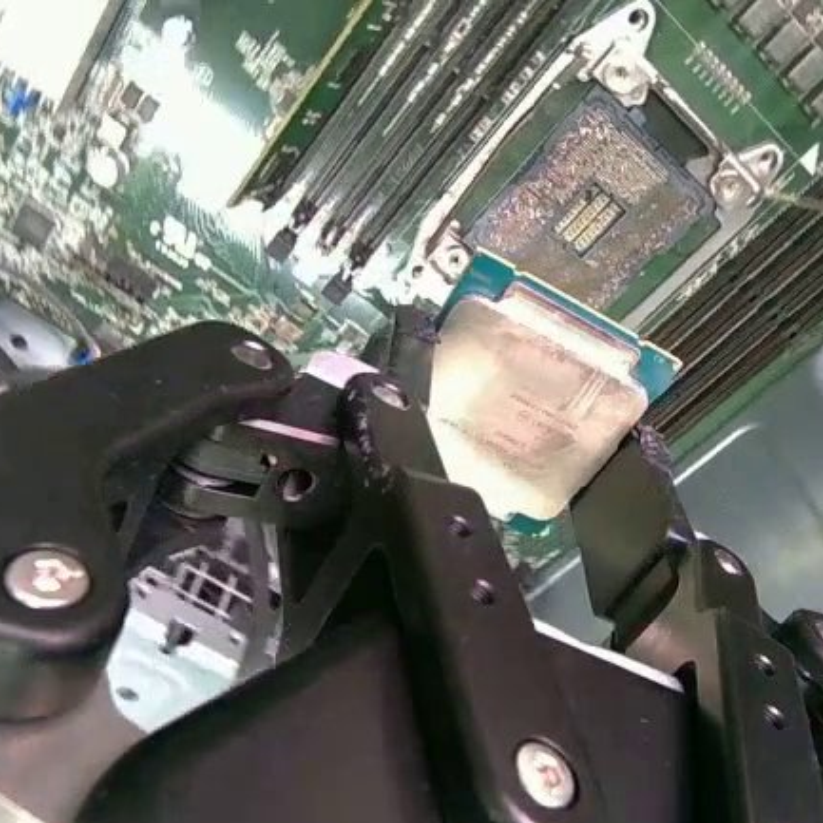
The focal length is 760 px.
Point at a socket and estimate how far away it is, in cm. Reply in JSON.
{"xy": [597, 191], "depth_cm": 22.1}
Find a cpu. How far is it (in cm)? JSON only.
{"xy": [531, 403], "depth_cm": 14.6}
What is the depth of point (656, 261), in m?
0.23
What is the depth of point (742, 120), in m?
0.21
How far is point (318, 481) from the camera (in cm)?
10.5
